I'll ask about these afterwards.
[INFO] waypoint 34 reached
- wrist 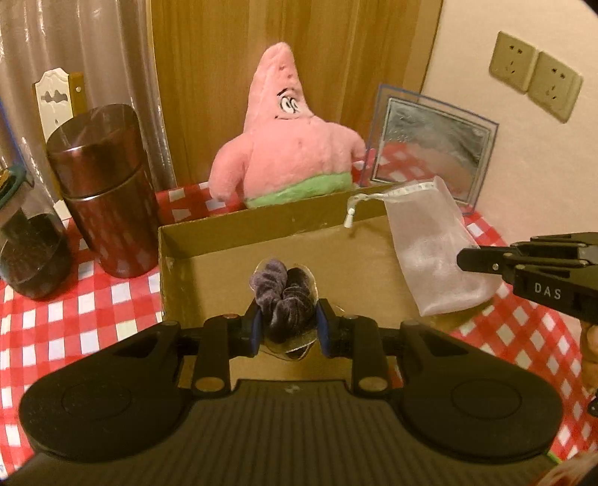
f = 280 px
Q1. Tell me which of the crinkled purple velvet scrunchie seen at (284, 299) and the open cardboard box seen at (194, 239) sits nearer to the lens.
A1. the crinkled purple velvet scrunchie

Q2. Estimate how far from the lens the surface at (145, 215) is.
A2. 11.4 in

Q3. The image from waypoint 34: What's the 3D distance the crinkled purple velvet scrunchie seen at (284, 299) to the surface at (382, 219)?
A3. 12.2 in

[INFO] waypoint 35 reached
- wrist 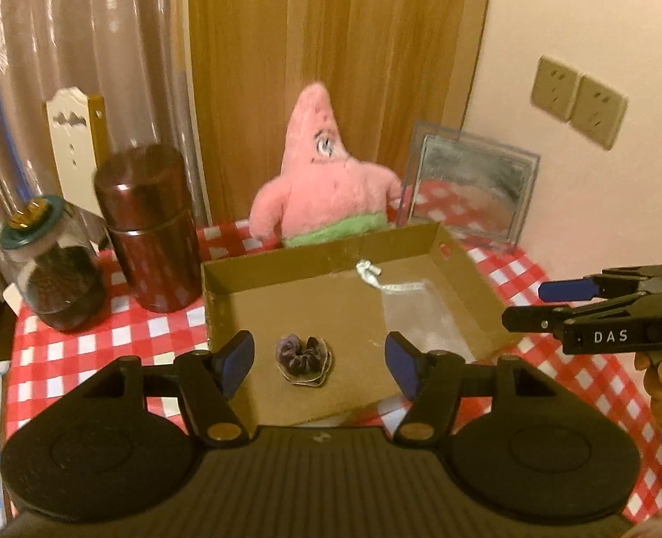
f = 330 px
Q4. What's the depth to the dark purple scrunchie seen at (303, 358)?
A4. 12.8 in

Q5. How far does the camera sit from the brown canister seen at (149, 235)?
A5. 12.3 in

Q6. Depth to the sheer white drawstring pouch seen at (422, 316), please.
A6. 15.6 in

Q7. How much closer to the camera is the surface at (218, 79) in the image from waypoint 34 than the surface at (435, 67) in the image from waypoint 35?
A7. 5.3 in

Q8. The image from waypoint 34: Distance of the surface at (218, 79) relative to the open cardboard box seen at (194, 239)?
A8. 8.8 in

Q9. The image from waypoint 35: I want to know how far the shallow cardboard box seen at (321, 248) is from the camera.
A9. 16.2 in

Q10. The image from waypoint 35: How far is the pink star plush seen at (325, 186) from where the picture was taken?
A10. 15.4 in

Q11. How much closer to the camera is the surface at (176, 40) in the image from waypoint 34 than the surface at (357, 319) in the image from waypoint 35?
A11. 5.3 in

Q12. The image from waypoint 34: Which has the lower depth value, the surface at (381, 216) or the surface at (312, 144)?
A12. the surface at (312, 144)

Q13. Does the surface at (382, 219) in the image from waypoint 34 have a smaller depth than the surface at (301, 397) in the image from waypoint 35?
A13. no

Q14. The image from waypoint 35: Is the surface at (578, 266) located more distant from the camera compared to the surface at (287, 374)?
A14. yes

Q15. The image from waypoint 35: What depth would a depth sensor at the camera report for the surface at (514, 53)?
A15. 16.2 in

